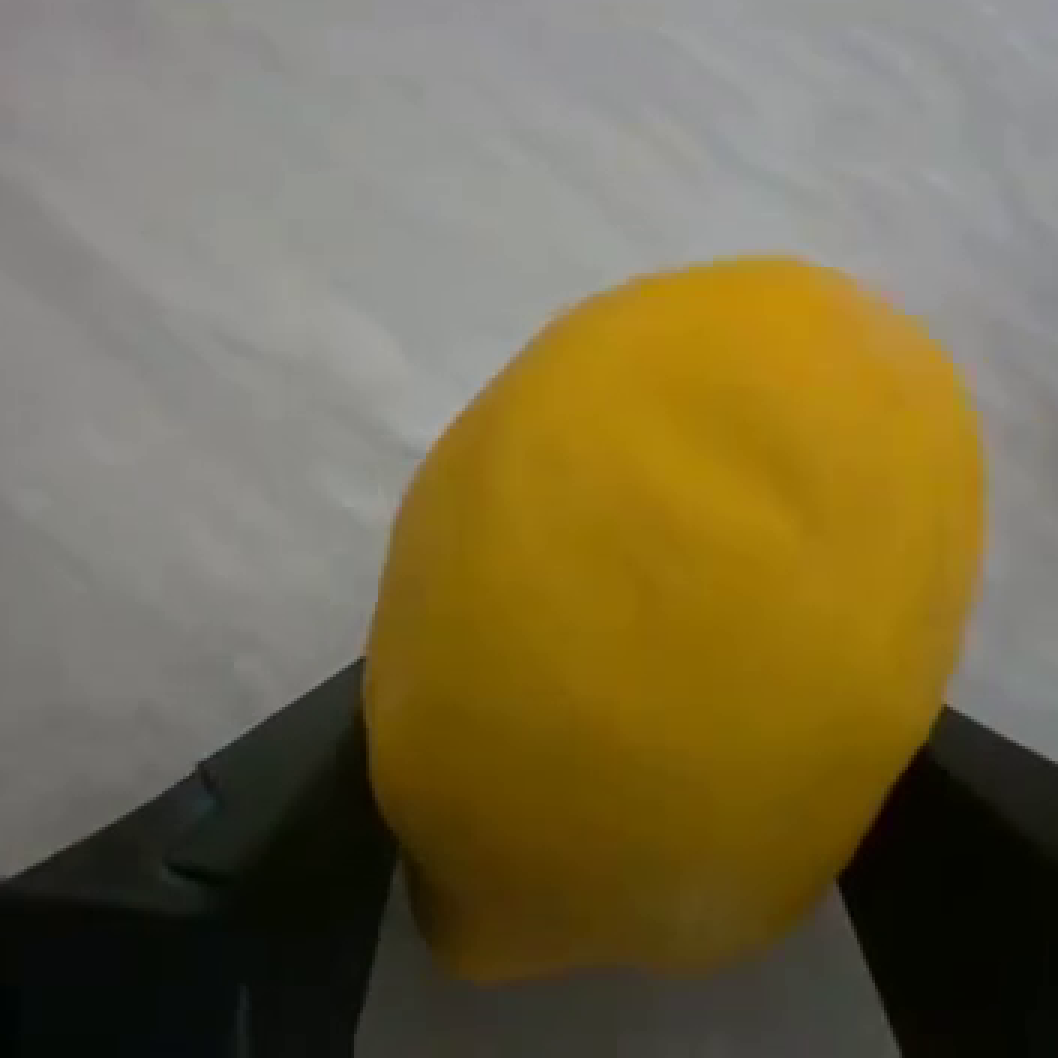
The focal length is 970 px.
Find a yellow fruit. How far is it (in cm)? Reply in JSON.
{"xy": [678, 591], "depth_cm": 6.5}
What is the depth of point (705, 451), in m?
0.067
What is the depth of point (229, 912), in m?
0.057
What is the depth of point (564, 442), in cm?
6.8
